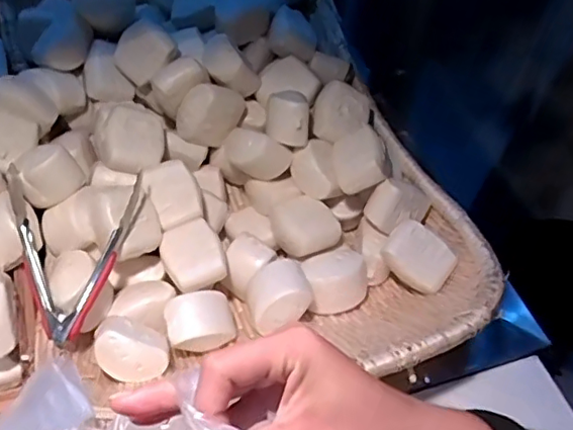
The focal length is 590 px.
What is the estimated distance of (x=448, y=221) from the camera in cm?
76.4

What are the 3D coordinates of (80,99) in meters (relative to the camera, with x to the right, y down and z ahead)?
(-0.291, -0.163, 0.834)

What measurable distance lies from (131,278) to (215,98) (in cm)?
25.7

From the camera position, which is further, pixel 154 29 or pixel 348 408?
pixel 154 29

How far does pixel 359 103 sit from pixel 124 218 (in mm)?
346

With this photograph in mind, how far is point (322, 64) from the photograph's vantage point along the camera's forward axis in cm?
85.2

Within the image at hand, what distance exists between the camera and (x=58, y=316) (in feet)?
2.10

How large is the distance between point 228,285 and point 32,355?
0.831 ft

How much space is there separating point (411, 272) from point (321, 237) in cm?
11.9

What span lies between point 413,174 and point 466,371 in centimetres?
26.5

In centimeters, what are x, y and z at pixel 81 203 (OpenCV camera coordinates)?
(-24.4, -1.3, 70.3)

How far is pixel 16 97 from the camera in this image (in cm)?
74.5

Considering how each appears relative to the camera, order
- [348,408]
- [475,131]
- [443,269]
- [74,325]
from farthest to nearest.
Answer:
[475,131]
[443,269]
[74,325]
[348,408]

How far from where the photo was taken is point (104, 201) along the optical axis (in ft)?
2.24

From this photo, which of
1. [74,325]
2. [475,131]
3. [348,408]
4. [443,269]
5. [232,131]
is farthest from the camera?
[475,131]

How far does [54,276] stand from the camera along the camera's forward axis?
66.7 centimetres

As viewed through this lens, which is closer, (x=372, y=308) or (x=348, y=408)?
(x=348, y=408)

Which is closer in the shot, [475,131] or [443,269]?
[443,269]

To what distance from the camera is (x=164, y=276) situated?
73.1 centimetres

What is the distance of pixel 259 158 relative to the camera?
0.78 metres

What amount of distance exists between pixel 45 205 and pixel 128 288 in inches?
5.56

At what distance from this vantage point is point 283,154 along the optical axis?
2.585ft

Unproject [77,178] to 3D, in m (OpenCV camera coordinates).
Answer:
(-0.258, -0.045, 0.728)
